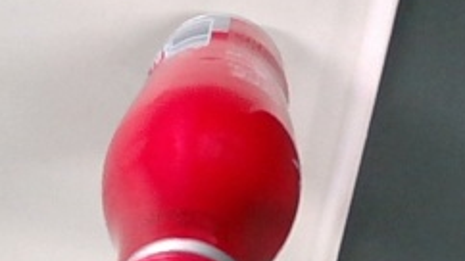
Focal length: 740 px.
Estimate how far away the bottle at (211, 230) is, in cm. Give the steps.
Physical size ≈ 4.2 cm
Opposite edges: (106, 222), (284, 237)
Apparent size = √((284 - 106)² + (237 - 222)²) = 179 px
Depth = focal length × physical size / apparent size = 740 × 4.2 / 179 = 17.4 cm
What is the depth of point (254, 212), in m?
0.166
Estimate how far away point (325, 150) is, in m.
0.326
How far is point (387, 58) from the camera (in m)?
0.319
